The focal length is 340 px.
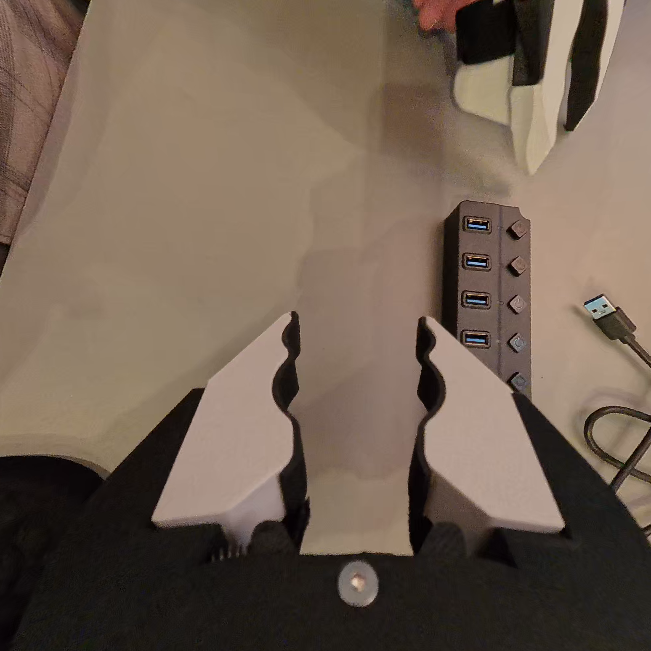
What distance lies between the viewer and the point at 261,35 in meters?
0.238

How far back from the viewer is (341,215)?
8.51 inches

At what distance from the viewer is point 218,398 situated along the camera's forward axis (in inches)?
3.57

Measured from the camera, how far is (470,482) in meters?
0.063

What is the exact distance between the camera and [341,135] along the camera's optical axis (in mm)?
226

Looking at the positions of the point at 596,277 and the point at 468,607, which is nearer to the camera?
the point at 468,607

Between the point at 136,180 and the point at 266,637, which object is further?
the point at 136,180

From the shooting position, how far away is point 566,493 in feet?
0.195

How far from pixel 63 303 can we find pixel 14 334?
0.094 feet

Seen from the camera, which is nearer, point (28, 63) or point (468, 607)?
point (468, 607)

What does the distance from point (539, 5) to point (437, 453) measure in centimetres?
18.8

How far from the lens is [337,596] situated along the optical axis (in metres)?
0.045

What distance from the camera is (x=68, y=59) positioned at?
0.240m

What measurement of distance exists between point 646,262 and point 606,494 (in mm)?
235

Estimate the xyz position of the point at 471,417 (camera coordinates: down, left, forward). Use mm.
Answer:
(23, -37, 79)

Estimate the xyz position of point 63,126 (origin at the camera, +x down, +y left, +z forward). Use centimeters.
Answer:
(-11.3, 14.8, 22.3)

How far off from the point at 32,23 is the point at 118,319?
0.559ft

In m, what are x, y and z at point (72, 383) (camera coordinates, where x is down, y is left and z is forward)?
(0.034, 0.133, 0.196)

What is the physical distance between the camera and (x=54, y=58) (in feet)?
0.754

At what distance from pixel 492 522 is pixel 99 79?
11.72 inches
